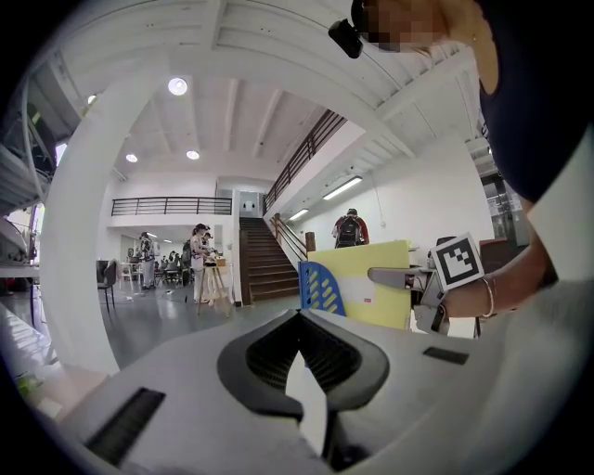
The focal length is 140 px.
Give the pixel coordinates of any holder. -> [320, 289]
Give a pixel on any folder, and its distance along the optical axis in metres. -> [376, 289], 0.24 m
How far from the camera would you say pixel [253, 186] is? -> 7.68 m
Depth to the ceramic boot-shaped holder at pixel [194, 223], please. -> I don't see any ceramic boot-shaped holder in this image.
